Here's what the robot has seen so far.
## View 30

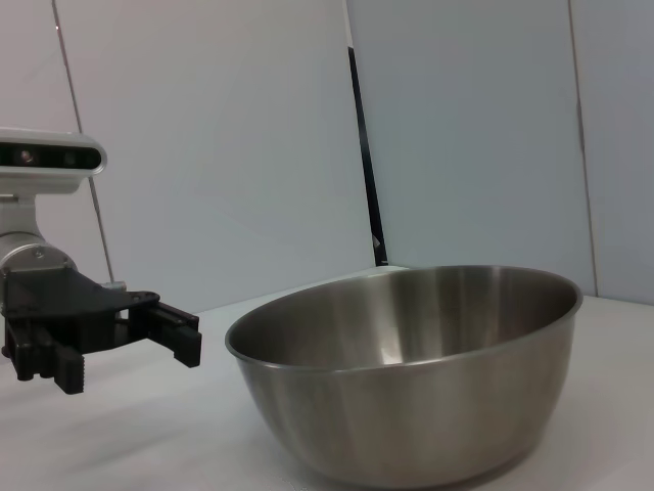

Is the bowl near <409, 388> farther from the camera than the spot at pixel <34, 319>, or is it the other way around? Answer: the spot at pixel <34, 319>
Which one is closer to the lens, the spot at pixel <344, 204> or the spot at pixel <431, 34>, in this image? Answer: the spot at pixel <431, 34>
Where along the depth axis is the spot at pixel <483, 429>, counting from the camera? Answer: roughly 12.1 inches
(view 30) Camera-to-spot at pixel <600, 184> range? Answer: roughly 24.6 inches
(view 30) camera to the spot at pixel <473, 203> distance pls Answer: roughly 31.6 inches
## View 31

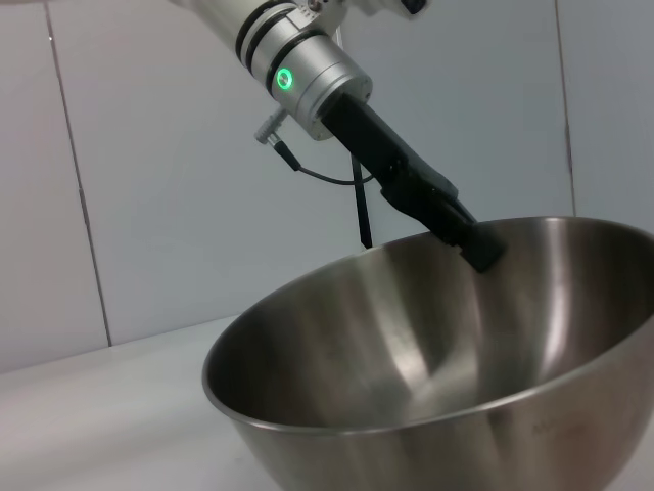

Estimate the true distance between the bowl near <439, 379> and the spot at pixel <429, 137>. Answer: roughly 20.0 inches
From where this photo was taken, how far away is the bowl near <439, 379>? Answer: roughly 14.9 inches
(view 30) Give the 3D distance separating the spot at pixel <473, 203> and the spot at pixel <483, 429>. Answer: roughly 20.7 inches
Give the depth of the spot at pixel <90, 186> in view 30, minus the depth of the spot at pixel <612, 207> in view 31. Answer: 7.5 inches
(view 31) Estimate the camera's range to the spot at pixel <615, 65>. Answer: roughly 22.6 inches
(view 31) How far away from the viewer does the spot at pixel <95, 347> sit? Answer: roughly 32.2 inches
